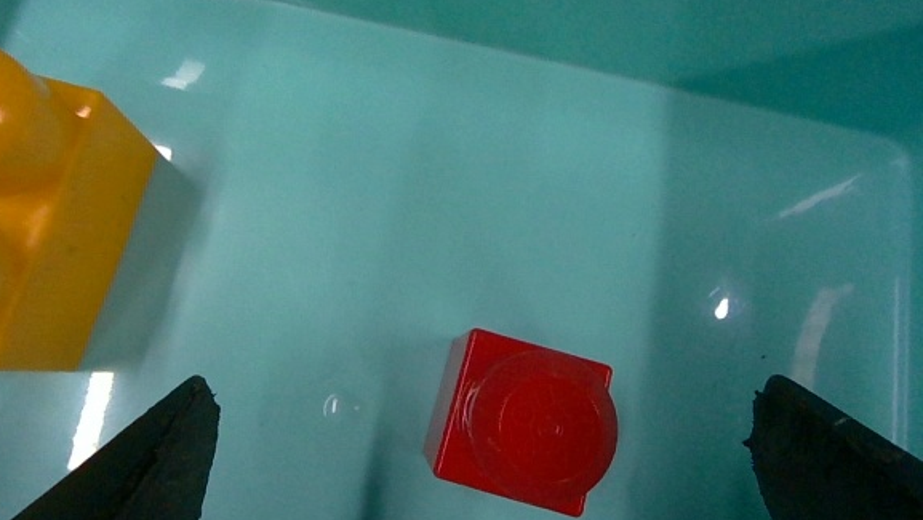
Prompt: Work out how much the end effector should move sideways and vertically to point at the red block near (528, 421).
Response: 1.0 centimetres right / 1.3 centimetres down

